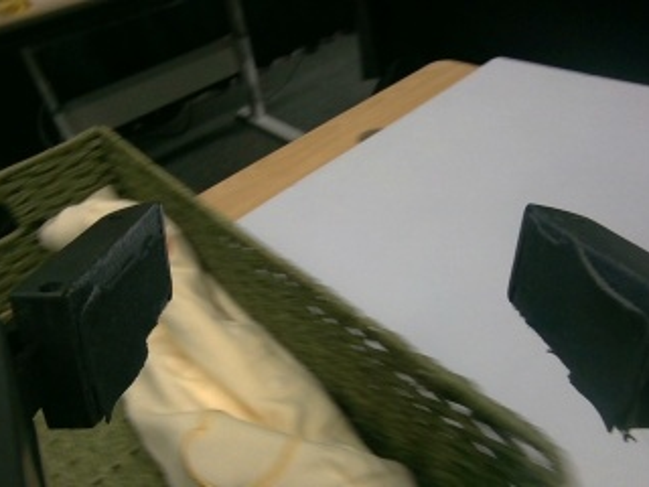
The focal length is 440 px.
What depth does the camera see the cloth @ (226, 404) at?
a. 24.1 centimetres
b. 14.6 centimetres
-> a
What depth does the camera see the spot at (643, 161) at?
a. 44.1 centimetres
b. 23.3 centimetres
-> a
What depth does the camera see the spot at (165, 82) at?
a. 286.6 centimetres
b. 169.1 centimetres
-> b
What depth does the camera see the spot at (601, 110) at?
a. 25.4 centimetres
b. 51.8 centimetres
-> b
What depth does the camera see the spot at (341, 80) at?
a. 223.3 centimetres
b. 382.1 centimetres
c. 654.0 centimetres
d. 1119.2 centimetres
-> a
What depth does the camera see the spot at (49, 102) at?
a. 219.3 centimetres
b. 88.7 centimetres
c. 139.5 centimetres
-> c
